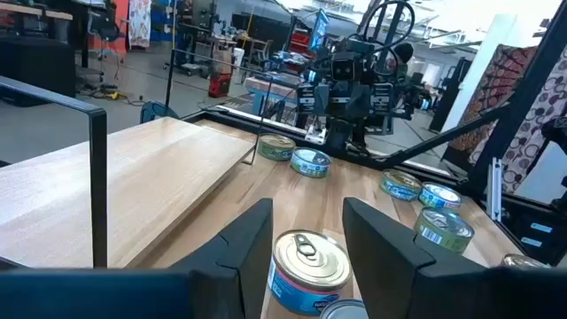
### distance the spot at pixel [171, 260] and the spot at pixel [230, 30]
I need it in inches.
Roughly 160.8 in.

### Looking from the camera, how much further away is the spot at pixel [230, 30] than the spot at pixel [345, 48]? I need it in inches.
Roughly 129.8 in.

### Is the spot at pixel [68, 23] farther from the camera than the spot at pixel [194, 244], or is it the other way around?
The spot at pixel [68, 23].

### Camera-to-spot at pixel [229, 113] range? I need it in inches.
Roughly 33.2 in.

